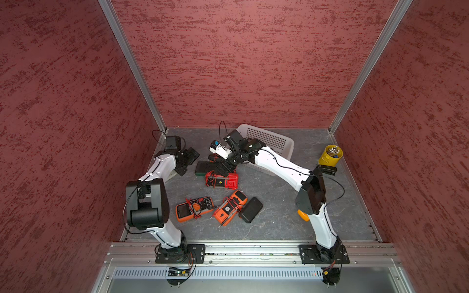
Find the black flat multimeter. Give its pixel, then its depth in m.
(252, 208), 0.856 m
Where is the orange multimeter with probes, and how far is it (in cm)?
(230, 206), 84.5 cm
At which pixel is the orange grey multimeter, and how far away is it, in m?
(188, 210), 0.829 m
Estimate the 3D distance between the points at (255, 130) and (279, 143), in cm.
16.9
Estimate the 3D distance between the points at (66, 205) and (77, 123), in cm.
27.2
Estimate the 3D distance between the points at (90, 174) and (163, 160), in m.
0.304
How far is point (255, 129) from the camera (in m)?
1.108
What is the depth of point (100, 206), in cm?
71.3
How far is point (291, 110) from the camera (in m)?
1.157
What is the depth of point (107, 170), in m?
0.749
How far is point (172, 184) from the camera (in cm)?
96.7
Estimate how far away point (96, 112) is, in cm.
69.3
